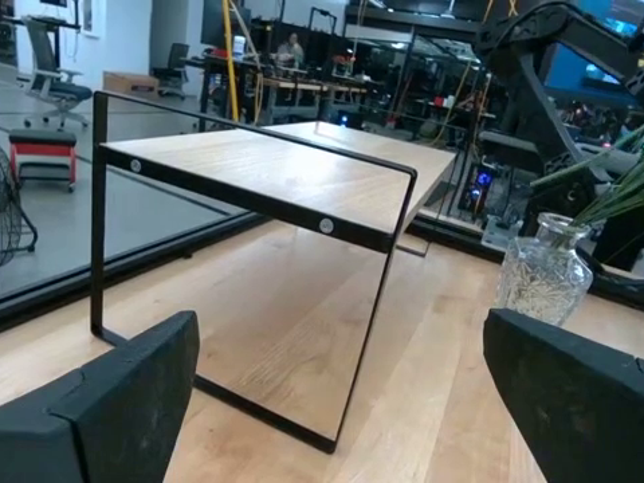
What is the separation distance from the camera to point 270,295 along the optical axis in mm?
426

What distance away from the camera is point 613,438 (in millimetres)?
70

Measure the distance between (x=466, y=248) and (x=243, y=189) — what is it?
501 mm

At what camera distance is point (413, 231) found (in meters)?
0.69

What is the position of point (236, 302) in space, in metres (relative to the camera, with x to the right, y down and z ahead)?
(-0.080, 0.057, 0.404)

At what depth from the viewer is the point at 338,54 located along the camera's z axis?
3926mm

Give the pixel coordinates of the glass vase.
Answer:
(545,269)

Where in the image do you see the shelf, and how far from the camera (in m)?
(266, 169), 0.285 m

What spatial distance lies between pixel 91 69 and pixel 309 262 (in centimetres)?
481.7

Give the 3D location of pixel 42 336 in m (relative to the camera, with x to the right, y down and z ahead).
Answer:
(-0.205, 0.069, 0.305)

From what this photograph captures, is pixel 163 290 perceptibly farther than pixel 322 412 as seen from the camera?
Yes

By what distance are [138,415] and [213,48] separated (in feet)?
13.05

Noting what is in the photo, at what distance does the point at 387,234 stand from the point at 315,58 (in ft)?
13.20

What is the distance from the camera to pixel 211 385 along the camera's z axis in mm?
295

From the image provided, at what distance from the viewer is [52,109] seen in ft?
11.22

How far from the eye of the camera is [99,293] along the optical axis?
1.028 ft

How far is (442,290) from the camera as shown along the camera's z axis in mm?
523

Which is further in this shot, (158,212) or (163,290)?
(158,212)

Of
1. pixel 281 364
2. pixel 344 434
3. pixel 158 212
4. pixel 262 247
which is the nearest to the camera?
pixel 344 434
